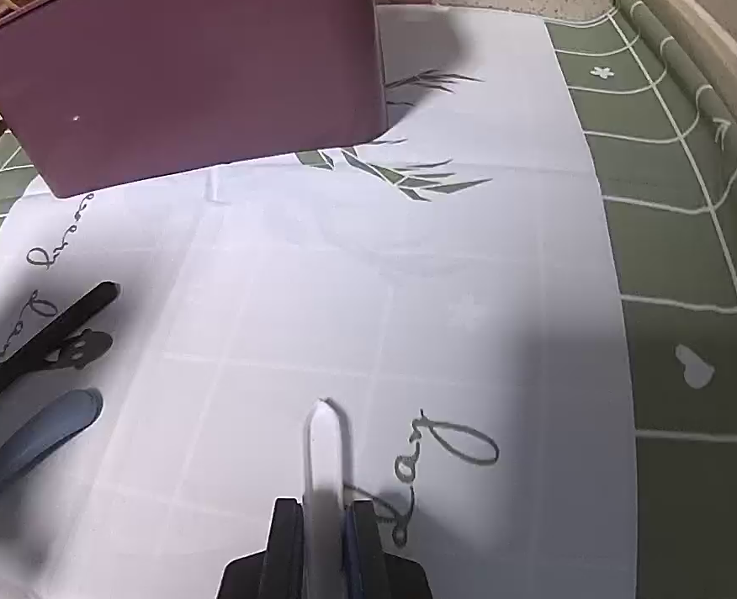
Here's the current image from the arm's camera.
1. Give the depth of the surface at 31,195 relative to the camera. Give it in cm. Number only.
25.0
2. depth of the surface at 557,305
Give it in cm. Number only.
15.9
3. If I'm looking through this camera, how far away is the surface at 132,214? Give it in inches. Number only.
8.6
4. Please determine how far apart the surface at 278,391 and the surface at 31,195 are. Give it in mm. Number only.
214
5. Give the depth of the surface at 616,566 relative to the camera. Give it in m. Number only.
0.107
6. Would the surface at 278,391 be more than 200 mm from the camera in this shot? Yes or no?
no
